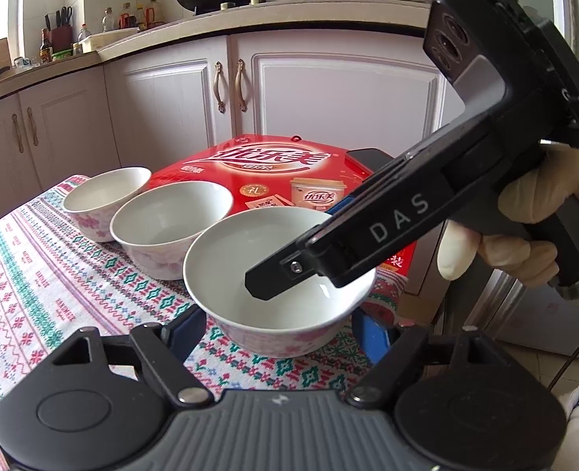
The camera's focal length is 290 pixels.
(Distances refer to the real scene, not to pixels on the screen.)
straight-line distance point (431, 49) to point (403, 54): 18.5 in
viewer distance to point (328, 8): 18.0 in
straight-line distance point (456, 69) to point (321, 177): 12.9 in
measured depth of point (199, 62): 26.8 in
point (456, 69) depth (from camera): 4.8 in
